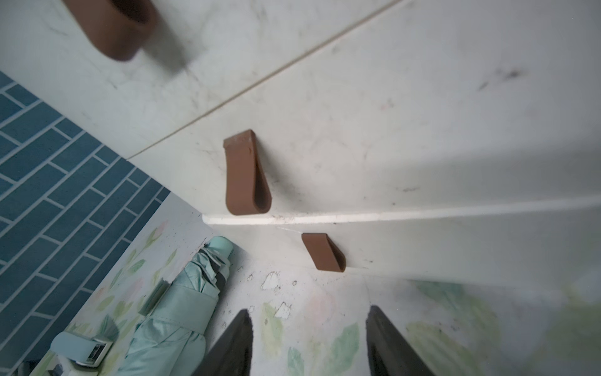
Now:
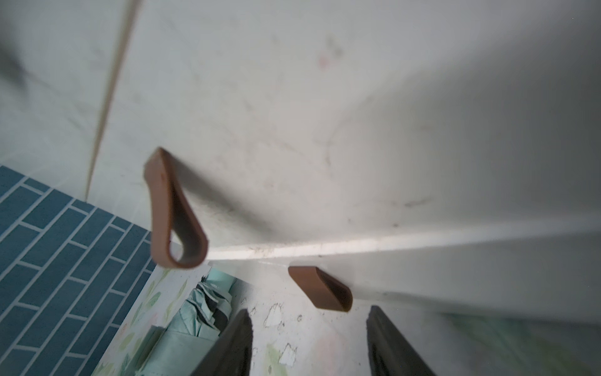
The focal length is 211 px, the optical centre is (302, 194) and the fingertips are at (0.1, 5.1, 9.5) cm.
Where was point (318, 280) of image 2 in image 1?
[326, 245]
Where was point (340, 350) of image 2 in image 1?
[329, 306]
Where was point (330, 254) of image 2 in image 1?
[343, 222]
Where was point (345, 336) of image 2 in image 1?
[334, 296]
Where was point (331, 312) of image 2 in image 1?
[325, 276]
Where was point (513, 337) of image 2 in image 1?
[454, 295]
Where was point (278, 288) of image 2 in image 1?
[278, 257]
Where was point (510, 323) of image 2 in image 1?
[453, 286]
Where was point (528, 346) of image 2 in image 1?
[462, 300]
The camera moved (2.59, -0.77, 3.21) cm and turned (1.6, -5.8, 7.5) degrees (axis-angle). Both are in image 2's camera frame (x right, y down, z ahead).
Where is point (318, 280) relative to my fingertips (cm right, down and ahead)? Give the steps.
Same point in image 1: (326, 245)
Lens distortion: small
Corrected for the turn = (326, 245) rotated by (-1.6, 5.8, -7.5) degrees = (355, 247)
Shift in x = 355 - 318 = 37 px
Pixels from centre = 355 - 302 = 53 px
Depth = (focal length * move right - pixels from centre * move ahead) / shift = (211 * 2.59 - 53 * 3.21) / 37 = (546.49 - 170.13) / 37 = 376.36 / 37 = 10.2 cm
Right of the camera ≈ 0.8 cm
Down from the camera ≈ 3.9 cm
Offset = (right, down, depth) - fingertips = (0.8, 3.9, 10.2) - (0.1, 5.1, 9.5) = (0.7, -1.2, 0.7) cm
Between the fingers? maybe
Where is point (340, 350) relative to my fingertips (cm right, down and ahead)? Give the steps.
Same point in image 1: (329, 306)
Lens distortion: small
Corrected for the turn = (329, 306) rotated by (-1.6, 5.8, -7.5) degrees = (367, 310)
Shift in y = 310 - 350 = -40 px
Pixels from centre = 310 - 194 = 116 px
Depth = (focal length * move down - pixels from centre * move ahead) / shift = (211 * (-0.77) - 116 * 3.21) / (-40) = (-162.47 - 372.36) / (-40) = -534.83 / (-40) = 13.4 cm
Right of the camera ≈ 2.4 cm
Down from the camera ≈ 9.2 cm
Offset = (right, down, depth) - fingertips = (2.4, 9.2, 13.4) - (0.1, 5.1, 9.5) = (2.3, 4.1, 3.9) cm
Between the fingers? no
